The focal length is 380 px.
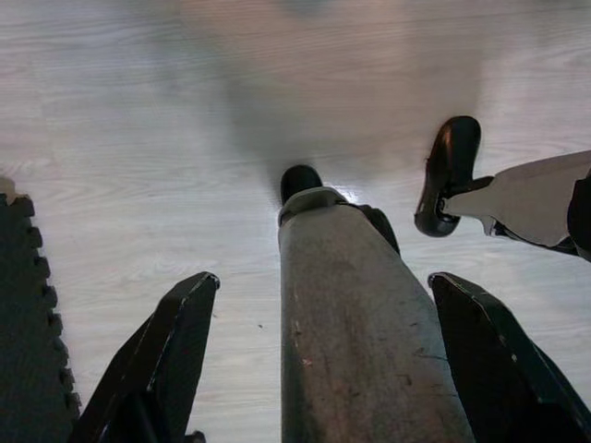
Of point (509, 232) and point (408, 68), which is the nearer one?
point (509, 232)

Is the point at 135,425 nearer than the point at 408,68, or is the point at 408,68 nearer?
the point at 135,425

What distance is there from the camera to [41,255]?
1.907ft

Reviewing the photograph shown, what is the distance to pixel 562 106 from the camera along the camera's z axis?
0.577m

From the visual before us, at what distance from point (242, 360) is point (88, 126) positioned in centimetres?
44.6

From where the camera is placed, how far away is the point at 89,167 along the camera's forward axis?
0.560 m

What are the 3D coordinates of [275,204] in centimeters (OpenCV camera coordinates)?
(-3.4, -2.5, 58.9)

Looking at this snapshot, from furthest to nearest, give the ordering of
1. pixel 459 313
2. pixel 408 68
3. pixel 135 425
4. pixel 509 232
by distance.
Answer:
pixel 408 68
pixel 509 232
pixel 459 313
pixel 135 425

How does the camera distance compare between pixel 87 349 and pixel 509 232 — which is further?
pixel 87 349

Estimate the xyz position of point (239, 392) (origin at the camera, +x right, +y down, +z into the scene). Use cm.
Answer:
(-10.2, 30.6, 66.4)

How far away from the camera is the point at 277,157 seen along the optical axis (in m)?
0.577

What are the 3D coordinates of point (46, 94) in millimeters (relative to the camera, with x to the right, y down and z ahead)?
(-358, -180, 534)

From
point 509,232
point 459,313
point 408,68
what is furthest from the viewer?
point 408,68

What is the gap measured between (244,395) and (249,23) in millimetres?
604

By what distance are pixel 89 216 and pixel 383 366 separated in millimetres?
579

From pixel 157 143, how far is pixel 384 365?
52.6cm

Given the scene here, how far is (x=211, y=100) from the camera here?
0.548 m

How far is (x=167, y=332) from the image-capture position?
0.258 feet

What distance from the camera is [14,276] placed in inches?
21.52

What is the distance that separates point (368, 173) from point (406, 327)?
1.582 feet

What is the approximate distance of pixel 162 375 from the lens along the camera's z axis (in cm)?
7.2

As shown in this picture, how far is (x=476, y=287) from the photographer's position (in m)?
0.094

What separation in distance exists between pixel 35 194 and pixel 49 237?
69 millimetres
